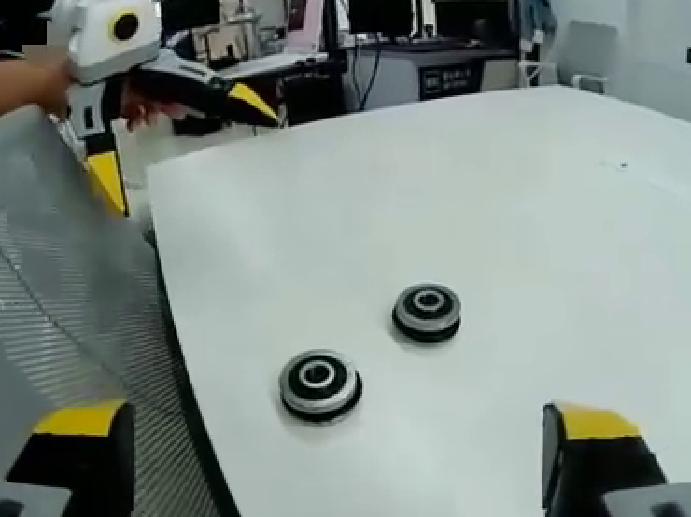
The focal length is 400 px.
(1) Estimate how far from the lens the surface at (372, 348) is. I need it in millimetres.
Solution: The surface at (372, 348) has a depth from the camera of 245mm.
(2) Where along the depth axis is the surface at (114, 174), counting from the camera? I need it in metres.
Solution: The surface at (114, 174) has a depth from the camera of 0.256m.
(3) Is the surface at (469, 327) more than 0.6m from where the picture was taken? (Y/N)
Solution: N
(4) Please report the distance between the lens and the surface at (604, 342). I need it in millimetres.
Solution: The surface at (604, 342) appears at a camera distance of 221mm.
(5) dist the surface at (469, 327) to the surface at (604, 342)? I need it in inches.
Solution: From the surface at (469, 327) to the surface at (604, 342) it is 3.8in.
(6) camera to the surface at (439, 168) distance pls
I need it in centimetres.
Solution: Relative to the camera, the surface at (439, 168) sits at a depth of 48.6cm.
